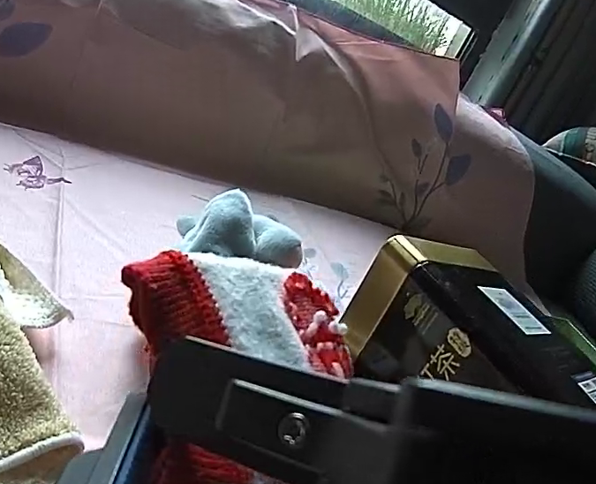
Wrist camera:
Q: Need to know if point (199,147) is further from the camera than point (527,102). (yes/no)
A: no
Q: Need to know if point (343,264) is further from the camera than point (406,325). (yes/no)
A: yes
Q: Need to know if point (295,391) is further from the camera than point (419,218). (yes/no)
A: no
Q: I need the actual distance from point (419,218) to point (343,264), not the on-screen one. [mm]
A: around 247 mm
